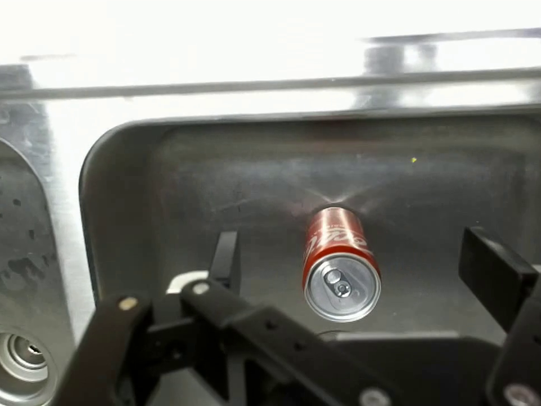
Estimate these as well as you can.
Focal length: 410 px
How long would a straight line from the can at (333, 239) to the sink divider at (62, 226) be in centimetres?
18.7 centimeters.

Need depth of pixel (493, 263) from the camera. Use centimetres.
13.6 centimeters.

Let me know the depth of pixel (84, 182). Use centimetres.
26.3 centimeters.

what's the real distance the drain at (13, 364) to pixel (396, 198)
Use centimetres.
46.8 centimeters.

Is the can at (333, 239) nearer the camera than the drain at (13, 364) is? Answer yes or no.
Yes.

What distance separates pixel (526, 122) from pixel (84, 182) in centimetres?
33.5 centimeters.

